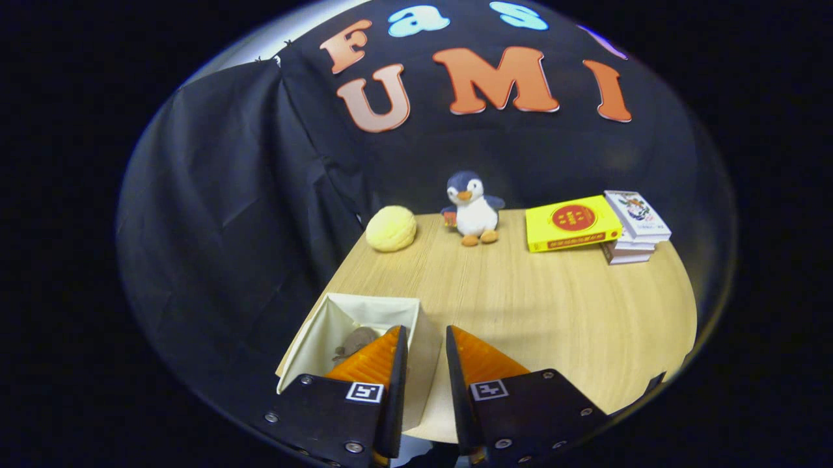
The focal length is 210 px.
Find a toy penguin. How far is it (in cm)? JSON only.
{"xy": [474, 208], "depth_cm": 58.6}
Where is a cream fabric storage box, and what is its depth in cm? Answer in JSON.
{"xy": [317, 333], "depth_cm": 32.1}
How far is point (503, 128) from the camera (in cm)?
57.6
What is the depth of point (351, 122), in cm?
75.0
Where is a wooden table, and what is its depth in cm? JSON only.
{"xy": [553, 312], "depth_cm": 37.0}
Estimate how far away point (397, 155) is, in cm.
81.3
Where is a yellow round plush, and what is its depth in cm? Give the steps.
Pixel: (391, 229)
Opposite edges: (366, 229), (416, 229)
Span in pixels = 416 - 366 = 50 px
Real span ≈ 16.2 cm
Distance from the camera = focal length · real span / span in pixels = 210 · 16.2 / 50 = 68.0 cm
